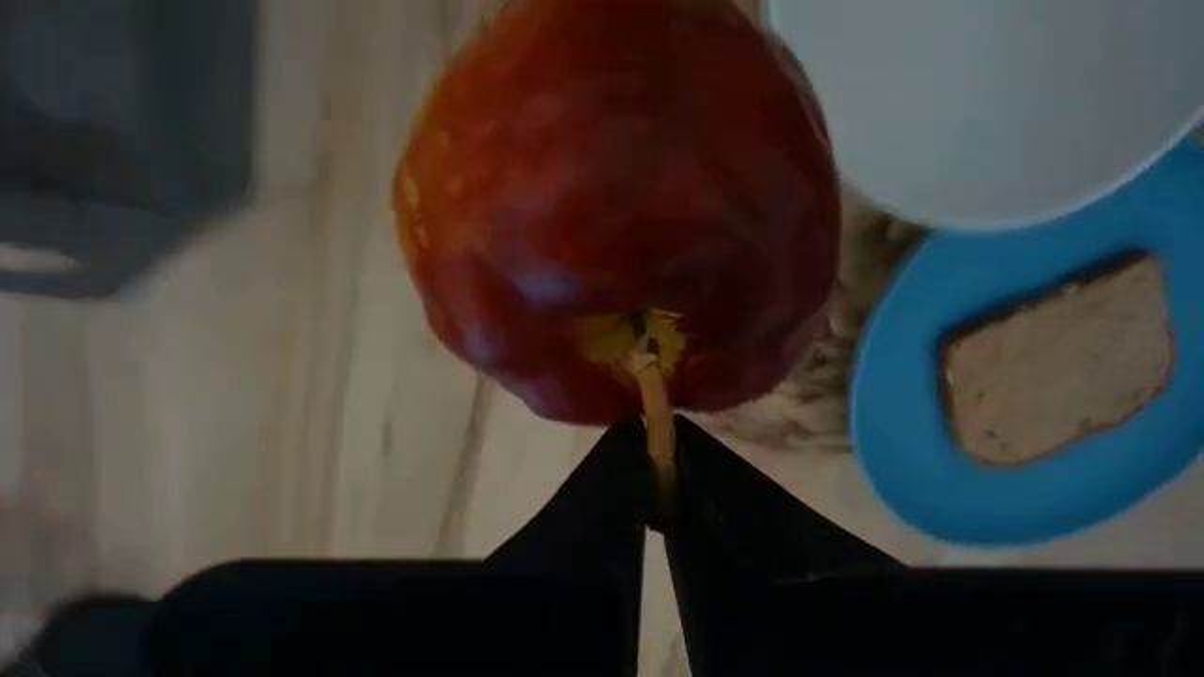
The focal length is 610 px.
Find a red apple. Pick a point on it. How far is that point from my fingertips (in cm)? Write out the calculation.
Where the fingertips would meet: at (662, 451), depth ≈ 11.0 cm
Red apple: at (612, 207), depth ≈ 8.8 cm
Ahead = object depth - fingertip depth = 8.8 - 11.0 = -2.2 cm
Right of the fingertips ≈ -0.9 cm
Down from the fingertips ≈ -3.9 cm
Distance = sqrt(ahead^2 + right^2 + down^2) = sqrt((-2.2)^2 + (-0.9)^2 + (-3.9)^2) = 4.6 cm
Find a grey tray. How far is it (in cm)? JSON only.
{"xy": [113, 130], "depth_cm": 24.0}
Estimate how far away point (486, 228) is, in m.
0.09
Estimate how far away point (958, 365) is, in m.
0.29
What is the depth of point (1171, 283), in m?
0.28
